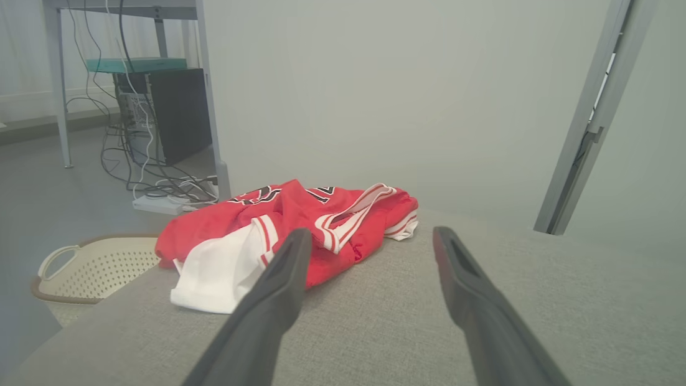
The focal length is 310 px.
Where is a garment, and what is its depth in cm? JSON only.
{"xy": [220, 242], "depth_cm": 31.0}
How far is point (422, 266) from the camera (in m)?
0.340
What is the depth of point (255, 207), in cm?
37.4
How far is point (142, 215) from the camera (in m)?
1.156
